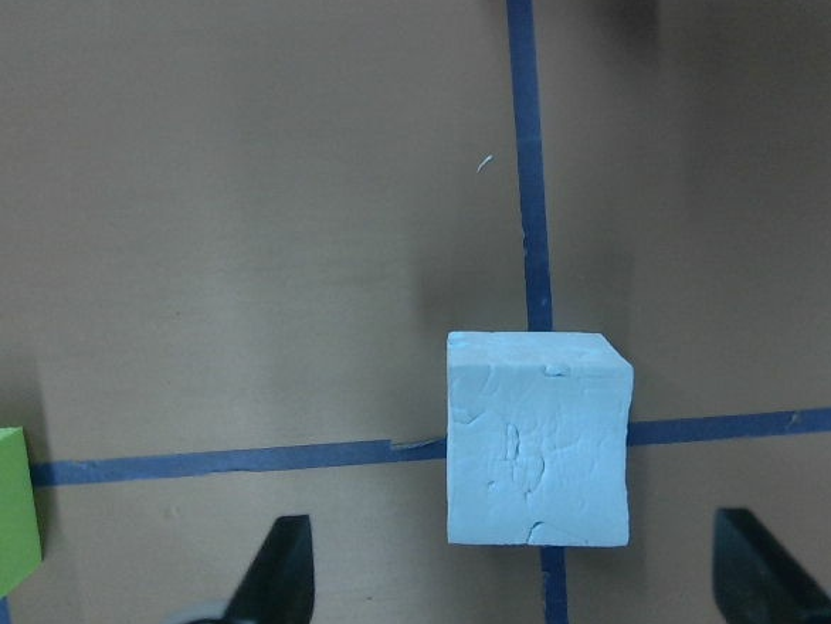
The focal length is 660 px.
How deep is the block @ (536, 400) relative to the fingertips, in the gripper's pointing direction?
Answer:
5.0 cm.
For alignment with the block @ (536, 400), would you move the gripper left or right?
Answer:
Right.
